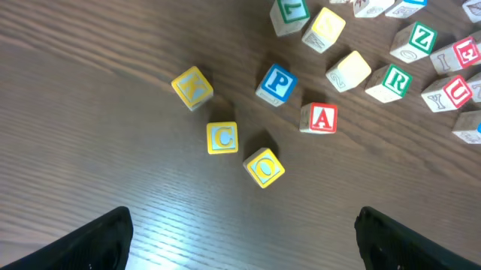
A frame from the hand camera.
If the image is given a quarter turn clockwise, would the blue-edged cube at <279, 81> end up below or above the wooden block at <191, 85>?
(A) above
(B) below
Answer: B
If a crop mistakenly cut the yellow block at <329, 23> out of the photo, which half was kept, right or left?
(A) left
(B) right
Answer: A
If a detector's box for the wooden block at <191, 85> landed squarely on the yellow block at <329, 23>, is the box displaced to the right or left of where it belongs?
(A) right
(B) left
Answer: A
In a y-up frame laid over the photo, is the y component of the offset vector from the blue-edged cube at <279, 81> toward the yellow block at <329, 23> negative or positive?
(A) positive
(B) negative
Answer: A
